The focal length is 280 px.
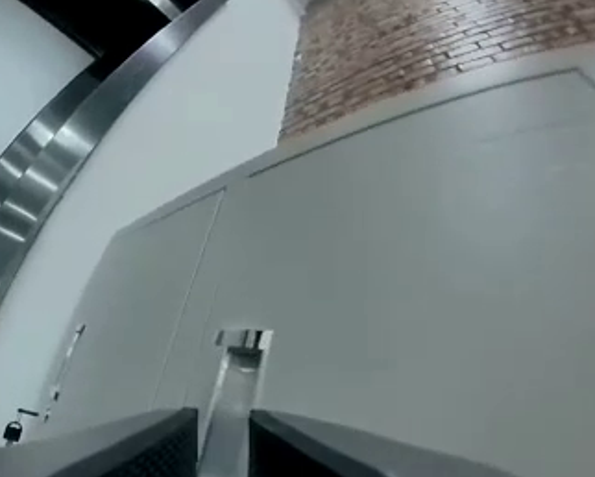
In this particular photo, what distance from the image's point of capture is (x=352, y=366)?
0.12 meters

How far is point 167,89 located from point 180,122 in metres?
0.12

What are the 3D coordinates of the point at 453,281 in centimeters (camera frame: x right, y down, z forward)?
(7.0, 1.8, 12.3)

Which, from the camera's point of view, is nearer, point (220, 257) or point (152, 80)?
point (220, 257)

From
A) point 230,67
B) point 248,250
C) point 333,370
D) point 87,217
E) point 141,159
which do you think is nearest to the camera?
point 333,370

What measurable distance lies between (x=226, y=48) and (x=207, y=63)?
250mm

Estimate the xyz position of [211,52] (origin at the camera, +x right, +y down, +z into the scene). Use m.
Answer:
(-0.309, -0.770, 1.009)

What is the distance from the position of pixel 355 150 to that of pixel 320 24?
2668mm

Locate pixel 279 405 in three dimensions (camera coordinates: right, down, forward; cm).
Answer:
(-0.5, 8.1, 12.3)

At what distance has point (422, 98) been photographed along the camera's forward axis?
208 millimetres

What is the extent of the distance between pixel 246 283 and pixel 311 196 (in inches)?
3.06

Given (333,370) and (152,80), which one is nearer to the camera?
(333,370)

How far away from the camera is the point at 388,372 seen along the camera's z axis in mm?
112

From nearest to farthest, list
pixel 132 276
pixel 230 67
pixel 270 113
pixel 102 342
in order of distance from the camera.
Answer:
pixel 102 342 → pixel 132 276 → pixel 230 67 → pixel 270 113

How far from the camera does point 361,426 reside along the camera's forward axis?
103 millimetres

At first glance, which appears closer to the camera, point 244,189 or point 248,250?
point 248,250

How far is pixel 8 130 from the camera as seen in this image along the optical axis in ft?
1.50

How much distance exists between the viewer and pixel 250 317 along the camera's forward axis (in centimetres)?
16.6

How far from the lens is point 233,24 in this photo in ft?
4.22

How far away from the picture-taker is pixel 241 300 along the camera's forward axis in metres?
0.18

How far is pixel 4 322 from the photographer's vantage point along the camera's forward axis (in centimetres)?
26.7

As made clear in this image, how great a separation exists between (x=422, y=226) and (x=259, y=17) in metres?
2.19

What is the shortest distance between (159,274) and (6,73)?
85.3 cm
